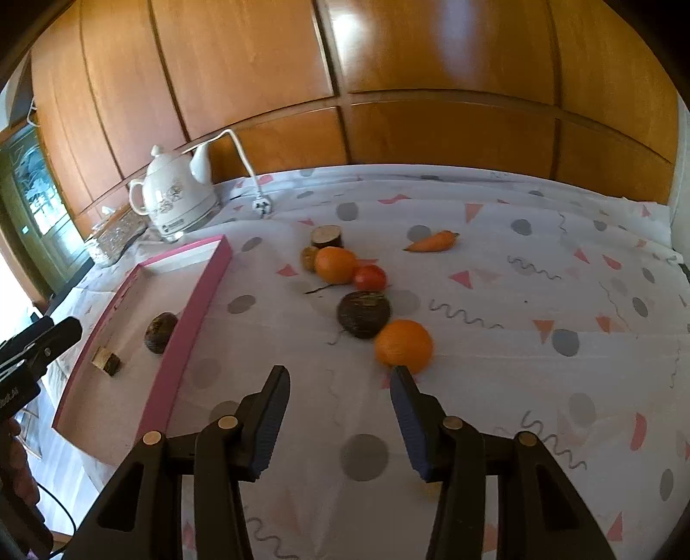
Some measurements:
Question: how wide would u say the dark wrinkled fruit at <362, 312> is
Measure in centimeters. Number only.
Answer: 4.2

Question: closer to camera: the pink-rimmed tray at <152, 288> or the red tomato at <370, 278>?
Answer: red tomato

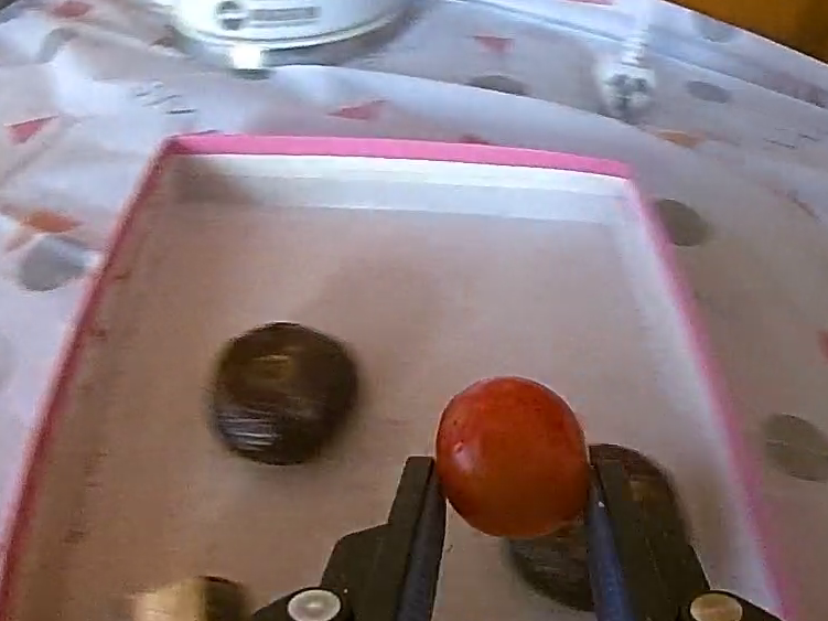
Question: how wide would u say the red tomato at <513, 458> is
Measure in centimeters. Number only.
Answer: 2.6

Question: closer to camera: the dark round fruit at <286, 384> or the red tomato at <513, 458>?
Answer: red tomato

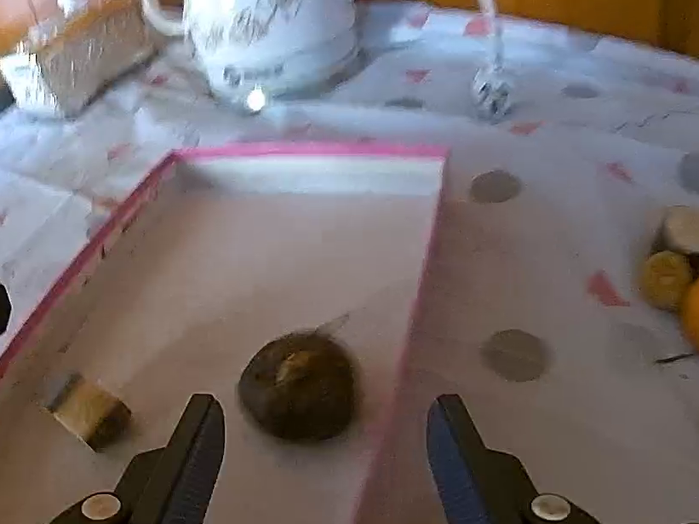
Question: closer to camera: the patterned cloth at <536, 323> or the dark wrinkled fruit at <300, 392>?
Answer: dark wrinkled fruit

